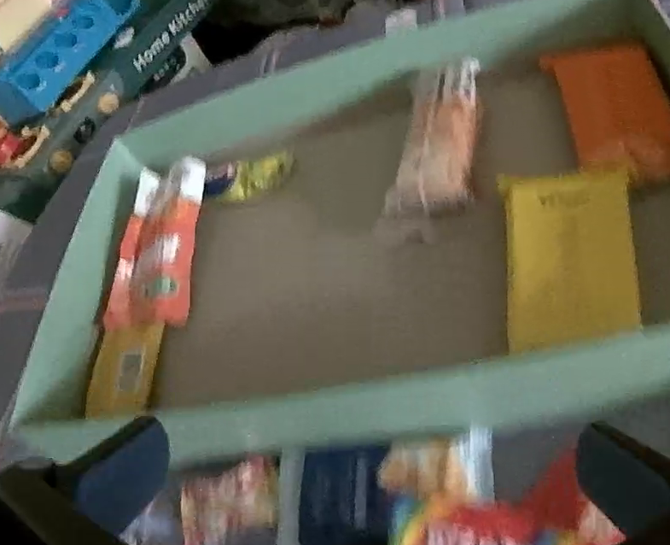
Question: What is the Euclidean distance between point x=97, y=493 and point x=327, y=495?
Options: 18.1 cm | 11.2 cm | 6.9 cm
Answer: 18.1 cm

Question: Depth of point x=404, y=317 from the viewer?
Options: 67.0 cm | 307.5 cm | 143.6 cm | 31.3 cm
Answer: 31.3 cm

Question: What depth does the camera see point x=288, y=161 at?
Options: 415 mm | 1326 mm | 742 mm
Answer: 415 mm

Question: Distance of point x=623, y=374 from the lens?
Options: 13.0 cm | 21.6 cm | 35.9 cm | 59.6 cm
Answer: 21.6 cm

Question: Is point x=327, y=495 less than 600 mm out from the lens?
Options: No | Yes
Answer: Yes

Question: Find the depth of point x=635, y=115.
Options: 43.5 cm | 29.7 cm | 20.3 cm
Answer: 29.7 cm

